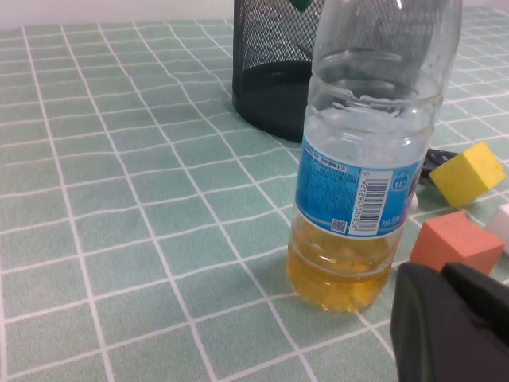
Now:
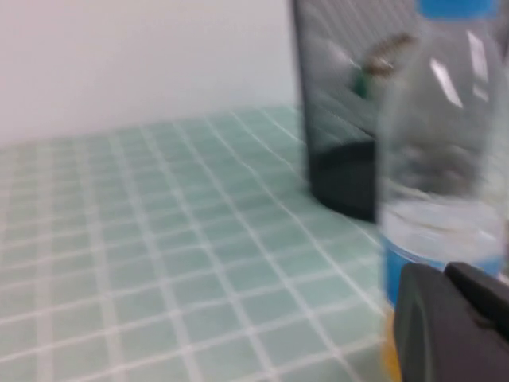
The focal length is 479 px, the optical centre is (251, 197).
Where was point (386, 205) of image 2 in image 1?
[311, 107]
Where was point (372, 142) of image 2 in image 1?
[306, 62]
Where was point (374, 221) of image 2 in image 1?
[299, 141]
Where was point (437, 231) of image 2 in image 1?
[361, 137]
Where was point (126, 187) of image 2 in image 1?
[33, 87]
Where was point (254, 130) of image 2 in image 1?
[182, 39]
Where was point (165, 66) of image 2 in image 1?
out of view
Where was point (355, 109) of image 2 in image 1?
[291, 21]
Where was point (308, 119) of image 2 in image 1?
[240, 27]
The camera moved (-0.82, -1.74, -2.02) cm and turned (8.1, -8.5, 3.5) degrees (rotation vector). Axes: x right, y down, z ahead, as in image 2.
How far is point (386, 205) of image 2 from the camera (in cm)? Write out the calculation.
Same point in image 1: (311, 107)
Lens distortion: small
With the camera's turn undone = (311, 107) rotated by (-8.1, 8.5, -3.5) degrees = (380, 169)
Parallax in y = 169 − 205 = -36 px
Pixels from centre = 169 − 197 = -28 px
Depth = (focal length × move down − pixels from centre × move ahead) / parallax = (479 × (-1.74) − (-28) × (-2.02)) / (-36) = (-833.46 − 56.56) / (-36) = -890.02 / (-36) = 24.7 cm
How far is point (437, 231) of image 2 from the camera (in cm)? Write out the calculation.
Same point in image 1: (361, 137)
Lens distortion: small
With the camera's turn undone = (361, 137) rotated by (-8.1, 8.5, -3.5) degrees = (436, 195)
Parallax in y = 195 − 231 = -36 px
Pixels from centre = 195 − 197 = -2 px
Depth = (focal length × move down − pixels from centre × move ahead) / parallax = (479 × (-1.74) − (-2) × (-2.02)) / (-36) = (-833.46 − 4.04) / (-36) = -837.5 / (-36) = 23.3 cm
